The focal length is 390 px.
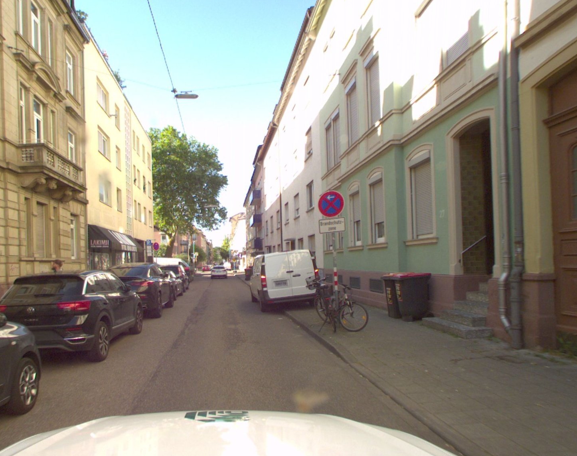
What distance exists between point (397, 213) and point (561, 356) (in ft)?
17.4

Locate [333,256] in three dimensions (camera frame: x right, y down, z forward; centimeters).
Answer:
(175, 124, 1735)

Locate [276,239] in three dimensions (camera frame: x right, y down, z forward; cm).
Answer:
(-132, 104, 3394)

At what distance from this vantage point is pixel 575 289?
630 cm

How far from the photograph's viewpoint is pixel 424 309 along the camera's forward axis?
362 inches

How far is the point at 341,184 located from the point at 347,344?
9.25m

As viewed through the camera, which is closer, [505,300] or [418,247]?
[505,300]

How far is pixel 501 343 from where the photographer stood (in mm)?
6917

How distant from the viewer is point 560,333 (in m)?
6.43

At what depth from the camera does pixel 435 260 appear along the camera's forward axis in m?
9.52

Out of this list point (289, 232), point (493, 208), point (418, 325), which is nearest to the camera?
point (493, 208)

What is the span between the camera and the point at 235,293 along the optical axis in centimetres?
2002

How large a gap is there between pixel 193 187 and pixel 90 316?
47.3 metres

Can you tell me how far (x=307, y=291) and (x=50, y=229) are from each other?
9.97m

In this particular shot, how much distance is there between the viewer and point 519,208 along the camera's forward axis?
6.98 m

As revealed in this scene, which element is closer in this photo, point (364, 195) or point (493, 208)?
point (493, 208)

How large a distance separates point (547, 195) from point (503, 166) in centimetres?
84

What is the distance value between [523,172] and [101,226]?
1921cm

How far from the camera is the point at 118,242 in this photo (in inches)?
769

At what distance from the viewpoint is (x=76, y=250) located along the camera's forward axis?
16930mm

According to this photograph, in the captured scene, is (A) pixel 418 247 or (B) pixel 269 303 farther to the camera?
(B) pixel 269 303

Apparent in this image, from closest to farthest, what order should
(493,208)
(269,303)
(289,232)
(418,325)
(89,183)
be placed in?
(493,208), (418,325), (269,303), (89,183), (289,232)

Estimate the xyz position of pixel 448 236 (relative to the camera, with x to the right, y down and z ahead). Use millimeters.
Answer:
(3202, 215, 9004)
